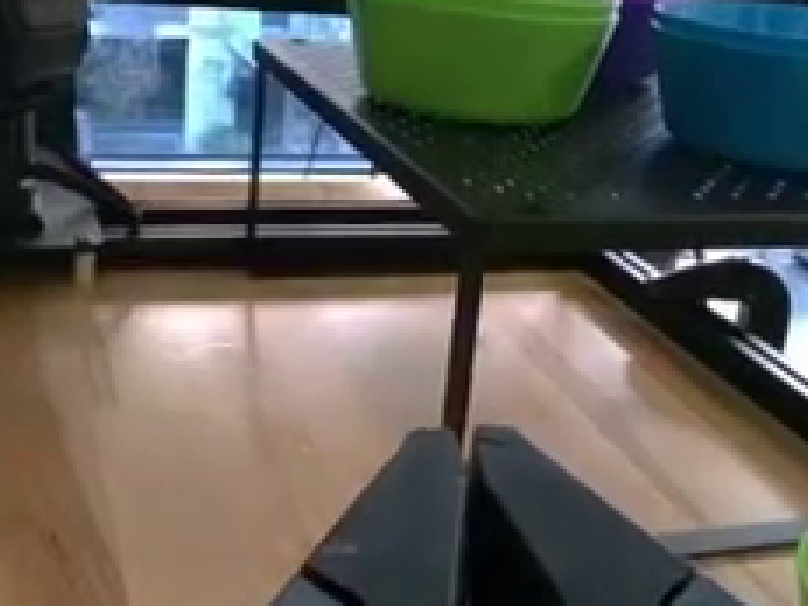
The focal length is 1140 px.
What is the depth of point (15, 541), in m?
0.403
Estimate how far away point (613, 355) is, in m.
0.613
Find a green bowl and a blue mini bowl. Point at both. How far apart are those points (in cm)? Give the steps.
Green bowl: pixel (470, 61), depth ≈ 45.8 cm
Blue mini bowl: pixel (799, 82), depth ≈ 42.5 cm
Offset across the image ≈ 12.1 cm
Depth offset = 45.8 - 42.5 = 3.3 cm
Total distance = √(offset across the image² + depth offset²) = √(12.1² + 3.3²) = 12.5 cm
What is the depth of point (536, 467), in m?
0.093
